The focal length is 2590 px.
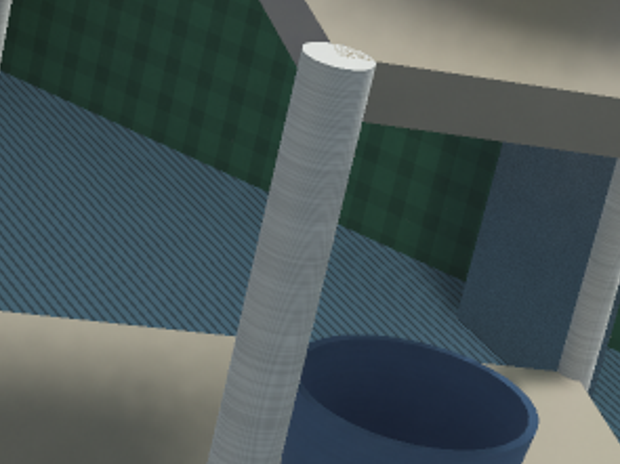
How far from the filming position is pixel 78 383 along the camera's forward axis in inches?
35.29

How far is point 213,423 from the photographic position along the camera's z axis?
890 mm

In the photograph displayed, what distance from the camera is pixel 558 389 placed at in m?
0.979

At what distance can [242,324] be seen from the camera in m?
0.488

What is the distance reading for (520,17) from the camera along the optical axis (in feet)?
1.710

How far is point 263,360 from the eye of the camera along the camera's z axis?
0.487 metres
